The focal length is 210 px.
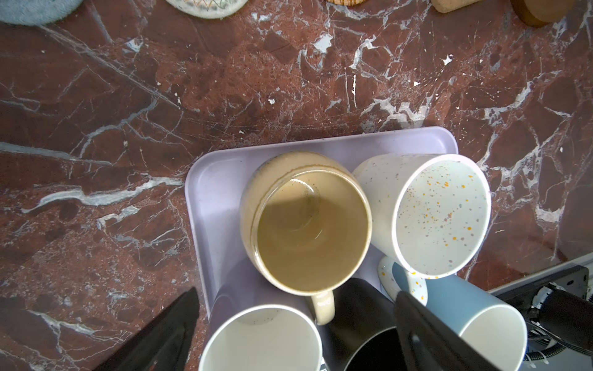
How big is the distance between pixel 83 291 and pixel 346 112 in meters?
0.31

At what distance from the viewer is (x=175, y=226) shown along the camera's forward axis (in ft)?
0.68

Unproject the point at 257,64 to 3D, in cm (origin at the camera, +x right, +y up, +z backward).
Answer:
(-3.7, 11.0, -20.4)

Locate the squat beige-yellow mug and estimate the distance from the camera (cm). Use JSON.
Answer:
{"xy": [308, 224], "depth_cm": 20.9}

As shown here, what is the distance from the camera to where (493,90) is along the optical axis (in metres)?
0.27

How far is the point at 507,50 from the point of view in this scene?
0.879ft

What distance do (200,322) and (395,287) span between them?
20.3cm

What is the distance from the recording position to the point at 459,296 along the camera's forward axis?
180mm

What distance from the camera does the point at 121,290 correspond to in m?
0.20

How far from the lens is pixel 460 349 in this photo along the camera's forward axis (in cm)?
6.2

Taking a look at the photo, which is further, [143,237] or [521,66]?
[521,66]

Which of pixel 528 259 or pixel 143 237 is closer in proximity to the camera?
pixel 143 237

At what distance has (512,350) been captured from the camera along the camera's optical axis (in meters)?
0.18

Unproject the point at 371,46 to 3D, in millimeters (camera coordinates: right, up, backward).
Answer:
(82, 141, -226)

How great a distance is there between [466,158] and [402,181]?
51 mm

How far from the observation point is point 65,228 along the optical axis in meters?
0.18

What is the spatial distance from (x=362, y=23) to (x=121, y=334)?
0.39 metres

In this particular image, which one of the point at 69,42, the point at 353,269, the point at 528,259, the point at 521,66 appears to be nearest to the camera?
the point at 353,269
